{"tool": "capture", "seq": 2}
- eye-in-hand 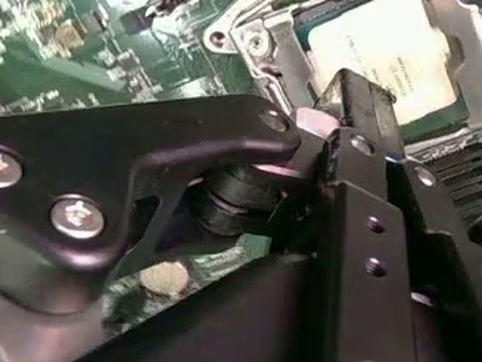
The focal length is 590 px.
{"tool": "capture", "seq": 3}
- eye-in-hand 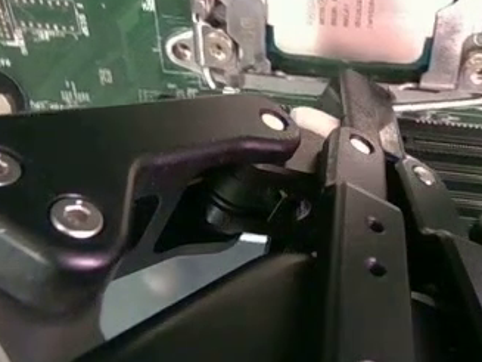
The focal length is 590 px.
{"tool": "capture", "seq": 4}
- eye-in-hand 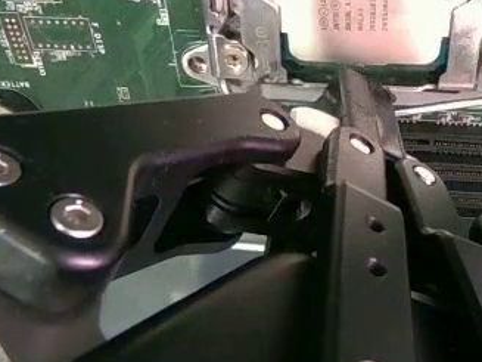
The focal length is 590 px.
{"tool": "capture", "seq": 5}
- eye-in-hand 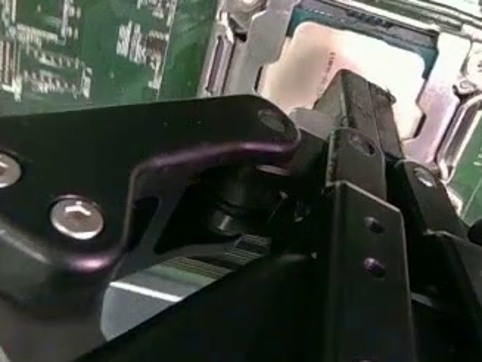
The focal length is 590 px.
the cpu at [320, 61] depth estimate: 16.5 cm
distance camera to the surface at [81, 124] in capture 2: 8.8 cm
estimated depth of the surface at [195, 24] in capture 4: 16.2 cm
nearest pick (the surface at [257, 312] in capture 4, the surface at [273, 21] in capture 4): the surface at [257, 312] in capture 4
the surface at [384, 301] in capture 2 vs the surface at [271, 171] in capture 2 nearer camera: the surface at [384, 301] in capture 2
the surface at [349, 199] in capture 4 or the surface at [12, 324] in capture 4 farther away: the surface at [349, 199] in capture 4
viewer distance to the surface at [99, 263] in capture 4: 7.0 cm
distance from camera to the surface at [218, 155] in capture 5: 9.9 cm
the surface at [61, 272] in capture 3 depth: 6.8 cm
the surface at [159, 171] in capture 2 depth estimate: 9.1 cm
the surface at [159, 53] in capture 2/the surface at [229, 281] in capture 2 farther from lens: the surface at [159, 53] in capture 2
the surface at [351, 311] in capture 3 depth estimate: 7.2 cm
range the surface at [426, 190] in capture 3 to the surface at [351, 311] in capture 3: 5.4 cm
